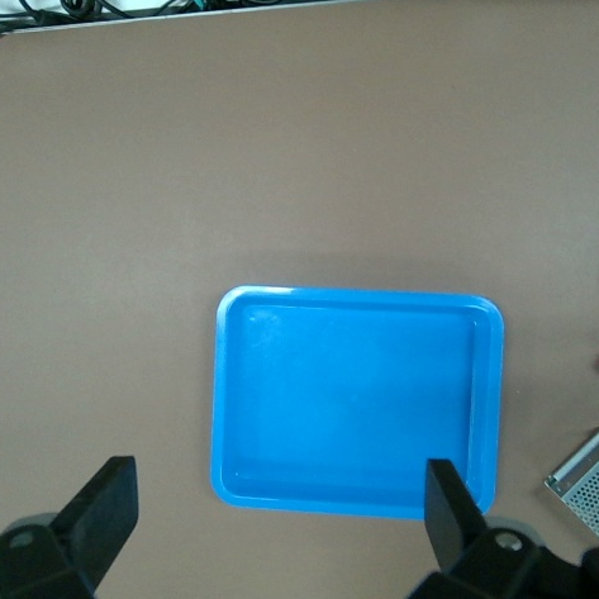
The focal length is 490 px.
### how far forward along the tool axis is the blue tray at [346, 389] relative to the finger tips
around 43.0cm

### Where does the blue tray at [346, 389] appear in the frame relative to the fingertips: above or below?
above

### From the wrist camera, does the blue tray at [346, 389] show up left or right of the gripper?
right

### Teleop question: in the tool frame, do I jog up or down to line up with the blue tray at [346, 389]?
down

